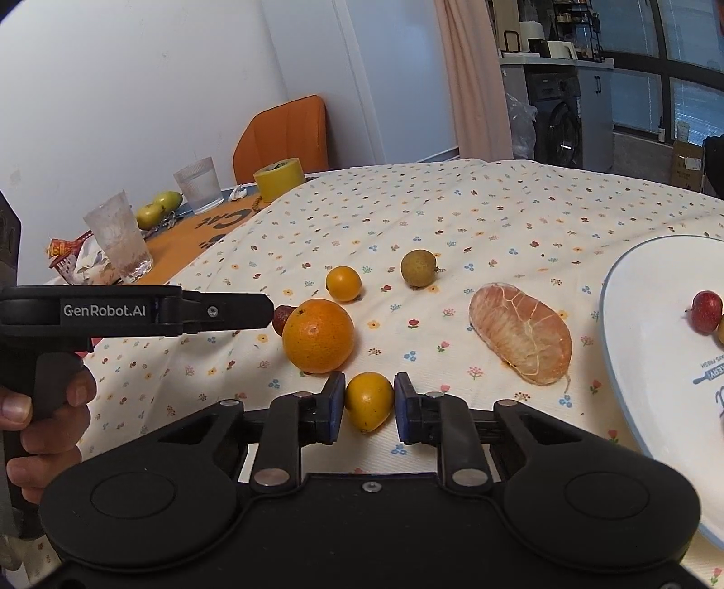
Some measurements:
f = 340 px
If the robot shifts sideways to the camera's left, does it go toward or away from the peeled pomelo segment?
Away from

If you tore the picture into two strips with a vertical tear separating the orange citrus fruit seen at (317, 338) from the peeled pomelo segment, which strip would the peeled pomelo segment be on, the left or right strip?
Right

